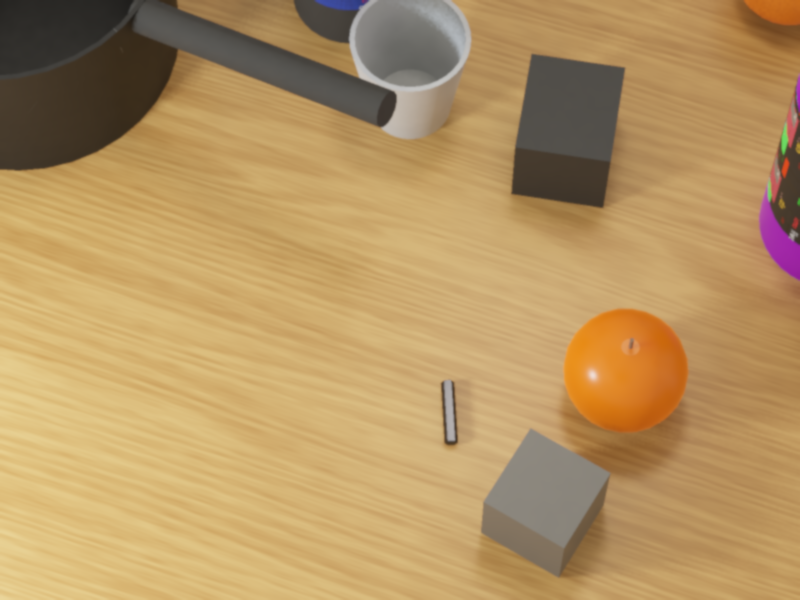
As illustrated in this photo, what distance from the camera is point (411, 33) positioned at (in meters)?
1.447

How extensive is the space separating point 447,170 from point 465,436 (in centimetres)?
17.7

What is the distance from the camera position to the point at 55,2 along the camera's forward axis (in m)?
1.499

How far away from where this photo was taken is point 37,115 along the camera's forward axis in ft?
4.564

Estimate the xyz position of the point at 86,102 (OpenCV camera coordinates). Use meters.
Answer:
(-0.187, -0.118, 1.399)

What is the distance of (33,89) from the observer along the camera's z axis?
136.3 cm

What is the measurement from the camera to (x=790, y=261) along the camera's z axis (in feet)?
4.612

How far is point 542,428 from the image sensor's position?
1377 mm

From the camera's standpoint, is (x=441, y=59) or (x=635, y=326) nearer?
(x=635, y=326)

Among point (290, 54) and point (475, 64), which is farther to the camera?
point (475, 64)

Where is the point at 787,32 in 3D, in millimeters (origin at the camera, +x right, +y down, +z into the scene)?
(247, -170, 1491)

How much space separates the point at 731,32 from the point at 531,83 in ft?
0.530

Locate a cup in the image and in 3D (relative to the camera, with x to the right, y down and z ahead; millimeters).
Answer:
(412, 58), at (8, -151, 1467)

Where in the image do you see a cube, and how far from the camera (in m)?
[544, 502], 1.303 m

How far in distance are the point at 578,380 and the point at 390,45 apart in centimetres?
25.8

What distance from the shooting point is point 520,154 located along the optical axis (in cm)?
139.6

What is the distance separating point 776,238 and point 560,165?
137 millimetres

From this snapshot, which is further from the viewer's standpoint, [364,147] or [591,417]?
[364,147]

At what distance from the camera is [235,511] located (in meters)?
1.356
